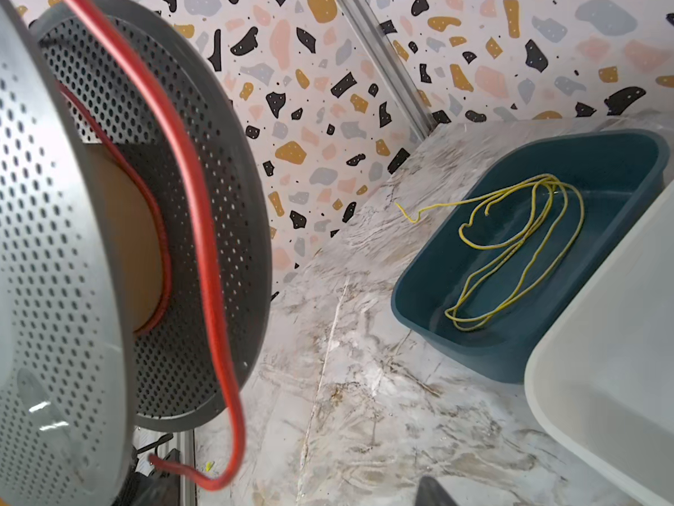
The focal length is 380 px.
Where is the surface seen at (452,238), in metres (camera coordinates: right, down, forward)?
(0.127, -0.013, 0.452)

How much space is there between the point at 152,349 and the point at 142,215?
6.5 cm

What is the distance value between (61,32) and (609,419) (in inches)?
15.37

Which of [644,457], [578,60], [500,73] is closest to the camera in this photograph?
[644,457]

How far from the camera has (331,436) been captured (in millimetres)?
423

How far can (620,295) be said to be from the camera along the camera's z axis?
300 mm

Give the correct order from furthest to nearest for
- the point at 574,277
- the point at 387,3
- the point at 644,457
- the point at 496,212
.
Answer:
the point at 387,3 > the point at 496,212 > the point at 574,277 > the point at 644,457

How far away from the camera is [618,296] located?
29.9 centimetres

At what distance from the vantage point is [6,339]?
11.1 centimetres

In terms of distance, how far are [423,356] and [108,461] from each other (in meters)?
0.365

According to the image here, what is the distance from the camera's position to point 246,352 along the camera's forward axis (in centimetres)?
15.5

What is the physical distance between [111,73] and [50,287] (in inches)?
4.00

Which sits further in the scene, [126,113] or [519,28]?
[519,28]

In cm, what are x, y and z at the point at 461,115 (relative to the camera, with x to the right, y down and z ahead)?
(22.7, -23.7, 76.8)

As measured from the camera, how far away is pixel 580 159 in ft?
1.376

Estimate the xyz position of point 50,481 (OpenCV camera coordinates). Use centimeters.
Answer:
(-10.2, 7.6, 11.9)

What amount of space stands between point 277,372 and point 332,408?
0.151 m

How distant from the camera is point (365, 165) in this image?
0.840m

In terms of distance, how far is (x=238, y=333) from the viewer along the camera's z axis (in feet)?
0.507

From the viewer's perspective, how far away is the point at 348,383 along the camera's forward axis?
1.524 ft

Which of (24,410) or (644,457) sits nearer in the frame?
(24,410)

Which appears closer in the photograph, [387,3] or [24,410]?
[24,410]

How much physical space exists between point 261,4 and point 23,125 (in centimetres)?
72.7
